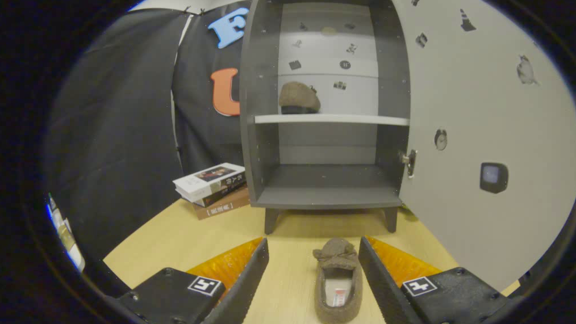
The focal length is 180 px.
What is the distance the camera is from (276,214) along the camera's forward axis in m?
0.45

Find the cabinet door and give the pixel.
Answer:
[488,121]

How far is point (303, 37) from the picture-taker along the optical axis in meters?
0.53

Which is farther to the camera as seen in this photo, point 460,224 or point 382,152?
point 382,152

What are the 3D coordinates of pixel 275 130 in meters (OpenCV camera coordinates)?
(-0.043, -0.119, 0.589)

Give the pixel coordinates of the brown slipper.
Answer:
(338, 289)

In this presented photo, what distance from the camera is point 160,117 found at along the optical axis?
2.598ft

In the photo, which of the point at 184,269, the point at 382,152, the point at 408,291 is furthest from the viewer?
the point at 382,152

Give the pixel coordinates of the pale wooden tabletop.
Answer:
(283, 314)

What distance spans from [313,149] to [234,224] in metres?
0.40

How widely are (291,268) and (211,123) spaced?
85.2 centimetres

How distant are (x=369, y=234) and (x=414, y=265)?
385mm

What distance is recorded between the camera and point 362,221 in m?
0.47

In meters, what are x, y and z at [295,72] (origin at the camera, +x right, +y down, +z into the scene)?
(0.015, -0.362, 0.576)

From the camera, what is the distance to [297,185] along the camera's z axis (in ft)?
1.62

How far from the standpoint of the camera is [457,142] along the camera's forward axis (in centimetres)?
17.4

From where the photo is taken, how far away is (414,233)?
37.4 cm

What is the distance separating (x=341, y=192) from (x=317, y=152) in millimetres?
245

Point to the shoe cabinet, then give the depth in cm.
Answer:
(328, 93), 57.9 cm

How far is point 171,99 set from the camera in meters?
0.88

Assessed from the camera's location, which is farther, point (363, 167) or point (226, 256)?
point (363, 167)
